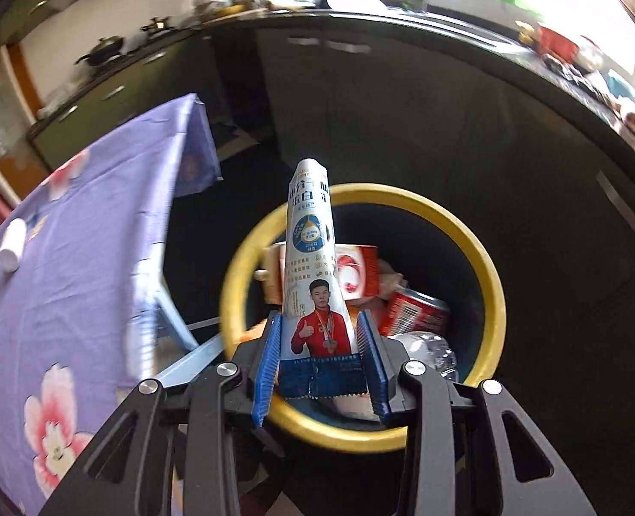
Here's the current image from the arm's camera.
How far from the camera would you say the spot at pixel column 436, row 114 is, in mm? Just the number. -> 403
Need the farther of the spot at pixel column 537, row 342 and the red can @ column 412, row 316 from the camera. -> spot at pixel column 537, row 342
Please tell me the depth of the spot at pixel column 463, row 180 as seen from the camera. I need it in mm. Just the number. -> 444
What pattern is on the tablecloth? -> The purple tablecloth has large pink and white flowers on it.
camera to the packet @ column 311, row 252 distance pls
I need it in mm. Just the number. -> 122
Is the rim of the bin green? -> No, the rim is yellow.
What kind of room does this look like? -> It looks like a kitchen, with dark cabinets and a countertop running around the room.
